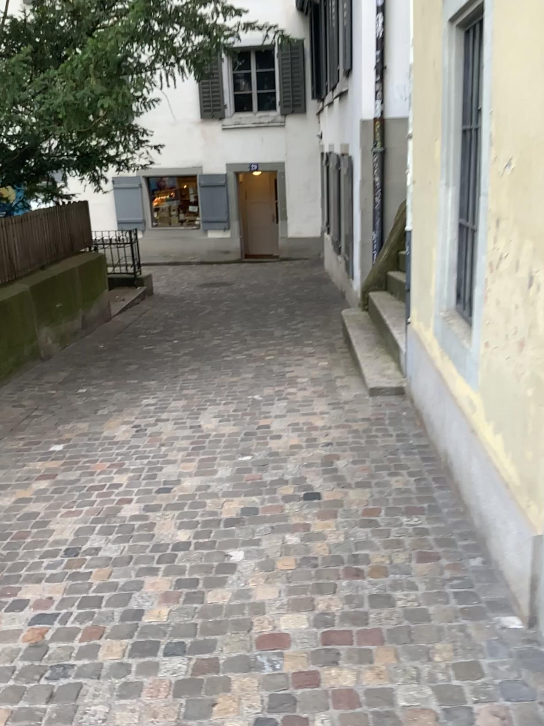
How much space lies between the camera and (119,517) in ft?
11.4

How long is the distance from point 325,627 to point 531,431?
977 mm

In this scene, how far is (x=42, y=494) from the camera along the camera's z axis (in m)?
3.85

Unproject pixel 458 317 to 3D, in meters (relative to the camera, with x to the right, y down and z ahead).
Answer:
(1.03, -0.25, 3.89)

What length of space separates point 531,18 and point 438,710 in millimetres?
2118

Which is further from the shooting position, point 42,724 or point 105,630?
point 105,630

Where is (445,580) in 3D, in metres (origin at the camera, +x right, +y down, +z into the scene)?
(0.66, 0.82, 2.67)

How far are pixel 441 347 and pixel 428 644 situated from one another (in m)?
1.91

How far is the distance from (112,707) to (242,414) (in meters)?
2.82

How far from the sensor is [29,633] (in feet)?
8.44

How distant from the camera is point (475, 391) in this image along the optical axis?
301 centimetres

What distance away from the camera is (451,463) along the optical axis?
3.43 metres

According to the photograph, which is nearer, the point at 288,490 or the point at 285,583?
the point at 285,583

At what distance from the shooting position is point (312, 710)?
207 cm

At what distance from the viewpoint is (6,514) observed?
363 cm

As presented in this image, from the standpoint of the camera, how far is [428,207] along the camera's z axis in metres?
3.93

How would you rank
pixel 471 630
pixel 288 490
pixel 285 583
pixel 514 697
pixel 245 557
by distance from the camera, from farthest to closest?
pixel 288 490 → pixel 245 557 → pixel 285 583 → pixel 471 630 → pixel 514 697

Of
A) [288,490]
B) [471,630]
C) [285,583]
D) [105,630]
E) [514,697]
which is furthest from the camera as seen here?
[288,490]

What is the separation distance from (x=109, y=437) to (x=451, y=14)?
3190 mm

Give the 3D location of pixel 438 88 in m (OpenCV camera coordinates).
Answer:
(0.86, -1.41, 3.65)

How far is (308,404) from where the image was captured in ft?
16.2

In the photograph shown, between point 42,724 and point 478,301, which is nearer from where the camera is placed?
point 42,724

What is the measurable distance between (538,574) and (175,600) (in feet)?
4.37
